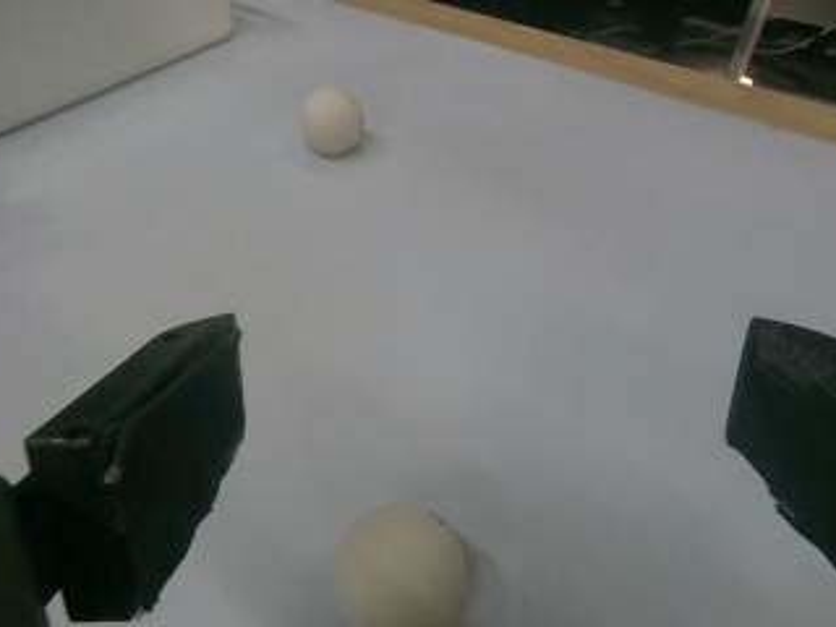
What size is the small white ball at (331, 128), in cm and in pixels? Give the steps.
Real size ~ 4.0 cm
Opposite edges: (331, 87), (331, 155)
Size in pixels = 155 - 87 = 68 px
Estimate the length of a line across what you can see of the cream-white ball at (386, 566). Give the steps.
Real size ~ 3.8 cm
Opposite edges: (338, 566), (466, 566)
Size in pixels = 466 - 338 = 128 px
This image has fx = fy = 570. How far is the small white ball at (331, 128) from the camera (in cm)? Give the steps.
Distance from the camera = focal length * real size / size in pixels = 570 * 4.0 / 68 = 33.5 cm
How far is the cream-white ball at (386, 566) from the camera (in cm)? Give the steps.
Distance from the camera = focal length * real size / size in pixels = 570 * 3.8 / 128 = 16.9 cm
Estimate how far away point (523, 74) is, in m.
0.439
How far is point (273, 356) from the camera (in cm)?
25.7
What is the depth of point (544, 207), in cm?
32.7
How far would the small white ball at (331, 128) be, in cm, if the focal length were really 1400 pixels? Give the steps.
Distance from the camera = focal length * real size / size in pixels = 1400 * 4.0 / 68 = 82.4 cm
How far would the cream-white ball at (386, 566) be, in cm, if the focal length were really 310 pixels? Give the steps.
Distance from the camera = focal length * real size / size in pixels = 310 * 3.8 / 128 = 9.2 cm
